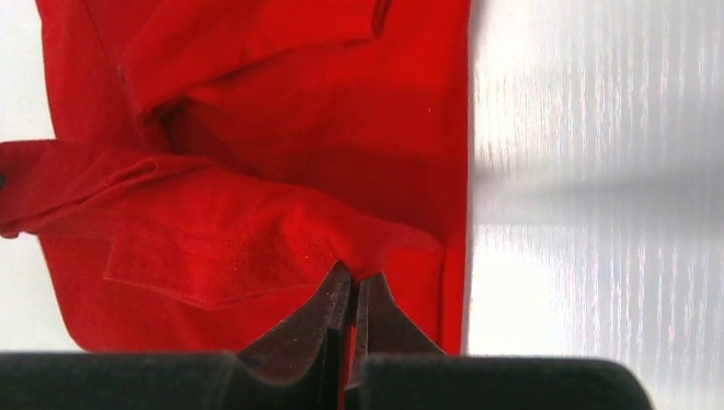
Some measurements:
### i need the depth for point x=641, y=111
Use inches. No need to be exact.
~6 inches

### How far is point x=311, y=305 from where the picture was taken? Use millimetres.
~106 millimetres

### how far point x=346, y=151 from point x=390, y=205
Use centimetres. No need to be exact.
~3 centimetres

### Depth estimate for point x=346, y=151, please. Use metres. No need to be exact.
~0.21 metres

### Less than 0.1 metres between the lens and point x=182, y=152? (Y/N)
N

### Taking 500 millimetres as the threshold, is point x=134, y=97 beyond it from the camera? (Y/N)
N

